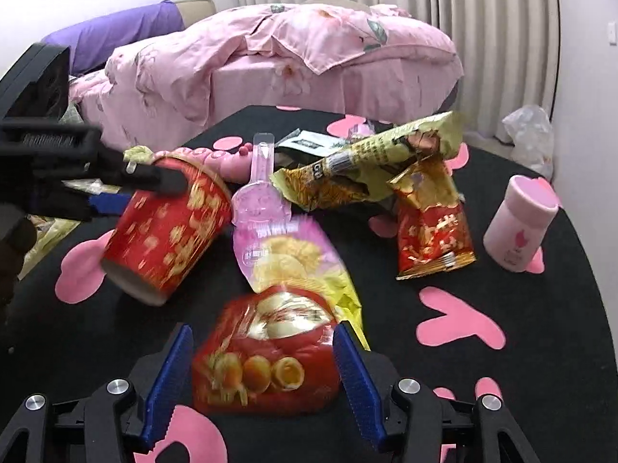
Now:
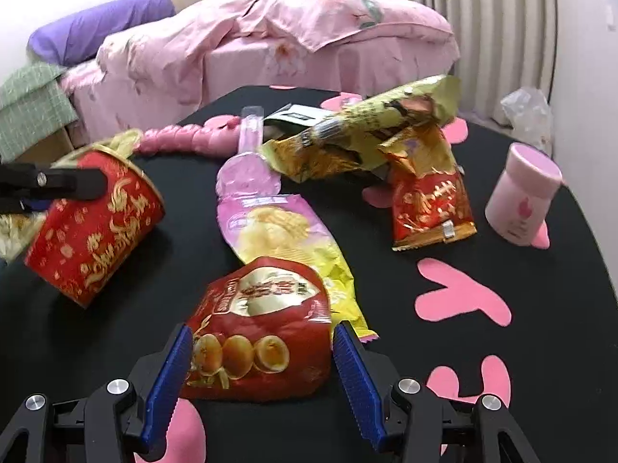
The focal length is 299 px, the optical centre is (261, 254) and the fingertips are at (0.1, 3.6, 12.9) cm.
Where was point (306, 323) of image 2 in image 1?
[319, 347]
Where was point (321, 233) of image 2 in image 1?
[331, 262]
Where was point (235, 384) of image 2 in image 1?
[253, 401]
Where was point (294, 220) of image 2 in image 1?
[305, 250]
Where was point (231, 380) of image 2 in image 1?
[249, 397]
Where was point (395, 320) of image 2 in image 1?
[398, 345]
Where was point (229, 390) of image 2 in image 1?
[247, 406]
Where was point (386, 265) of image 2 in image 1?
[390, 294]
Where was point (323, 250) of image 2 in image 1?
[333, 279]
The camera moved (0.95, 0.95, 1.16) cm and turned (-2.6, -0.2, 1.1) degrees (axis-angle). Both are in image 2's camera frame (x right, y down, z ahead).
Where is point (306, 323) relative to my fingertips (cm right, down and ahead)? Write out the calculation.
Match in image 1: (319, 347)
Lens distortion: too large to triangulate
Depth by eye ≈ 12.0 cm
Right of the camera = (x - centre x) · depth / focal length = (306 - 261) · 12.0 / 299 = 1.8 cm
Down from the camera = (y - centre y) · depth / focal length = (323 - 254) · 12.0 / 299 = 2.8 cm
From the fingertips = (right, down, depth) - fingertips = (1.8, 2.8, 12.0) - (0.1, 3.6, 12.9) = (1.7, -0.8, -0.9) cm
Is that point where the fingertips would close? maybe
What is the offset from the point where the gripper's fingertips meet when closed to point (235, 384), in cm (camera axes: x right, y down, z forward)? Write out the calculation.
Match in image 1: (253, 401)
Lens distortion: large, but it mostly cancels out here
With the camera's turn undone = (253, 401) rotated by (2.6, 0.2, -1.1) degrees = (257, 385)
Parallax in x = 257 - 235 = 22 px
Pixels from centre = 257 - 261 = -4 px
Depth = (focal length · move right - pixels from centre · move ahead) / parallax = (299 · 0.95 - (-4) · 1.16) / 22 = (284.05 - (-4.64)) / 22 = 288.69 / 22 = 13.1 cm
Right of the camera ≈ -1.3 cm
Down from the camera ≈ 6.1 cm
From the fingertips = (right, down, depth) - fingertips = (-1.3, 6.1, 13.1) - (0.1, 3.6, 12.9) = (-1.4, 2.5, 0.2) cm
Is that point where the fingertips would close? no
